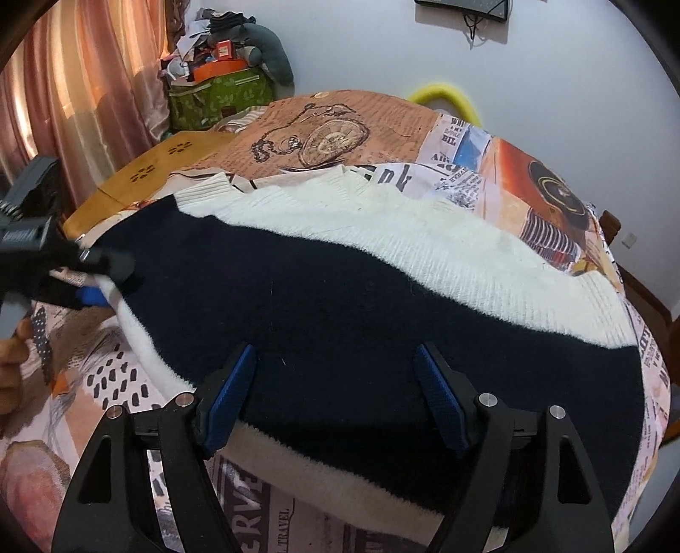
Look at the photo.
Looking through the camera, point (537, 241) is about 0.18 metres away.
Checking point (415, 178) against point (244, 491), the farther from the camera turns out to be point (415, 178).
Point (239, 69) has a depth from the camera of 1.01 metres.
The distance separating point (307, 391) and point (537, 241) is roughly 0.22 metres.
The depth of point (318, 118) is 0.46 metres.
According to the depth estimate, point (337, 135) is 0.43 metres from the camera.
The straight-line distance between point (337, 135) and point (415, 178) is 0.23 metres.
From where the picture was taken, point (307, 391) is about 0.10 metres away.
